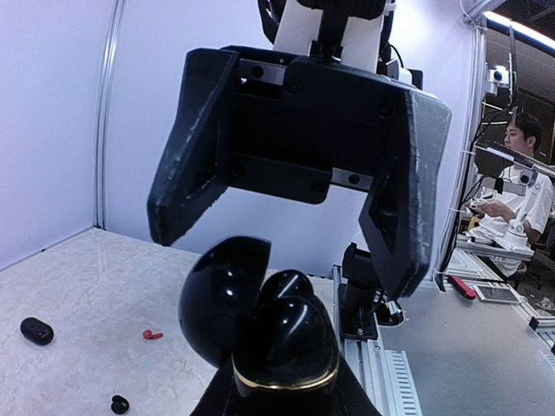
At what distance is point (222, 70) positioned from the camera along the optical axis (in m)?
0.104

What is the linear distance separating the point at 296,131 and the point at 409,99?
53 mm

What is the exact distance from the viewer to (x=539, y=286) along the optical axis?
274.5cm

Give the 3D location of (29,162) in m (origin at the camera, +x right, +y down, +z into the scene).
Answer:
(-0.602, -0.111, 0.562)

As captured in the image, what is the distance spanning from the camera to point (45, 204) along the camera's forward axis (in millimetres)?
639

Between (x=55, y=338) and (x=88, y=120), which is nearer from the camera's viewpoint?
(x=55, y=338)

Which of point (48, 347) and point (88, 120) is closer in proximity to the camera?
point (48, 347)

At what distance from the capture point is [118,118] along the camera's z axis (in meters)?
0.802

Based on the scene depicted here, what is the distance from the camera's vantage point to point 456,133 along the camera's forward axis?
2.220 feet

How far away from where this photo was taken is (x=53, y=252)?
2.011 feet

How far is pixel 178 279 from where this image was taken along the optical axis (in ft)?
2.047

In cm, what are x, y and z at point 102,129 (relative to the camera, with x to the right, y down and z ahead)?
(-53.2, -23.9, 80.4)

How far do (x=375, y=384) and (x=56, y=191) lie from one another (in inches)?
33.57

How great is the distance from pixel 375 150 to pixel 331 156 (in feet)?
0.069

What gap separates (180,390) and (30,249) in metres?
0.584

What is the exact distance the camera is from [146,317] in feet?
1.563
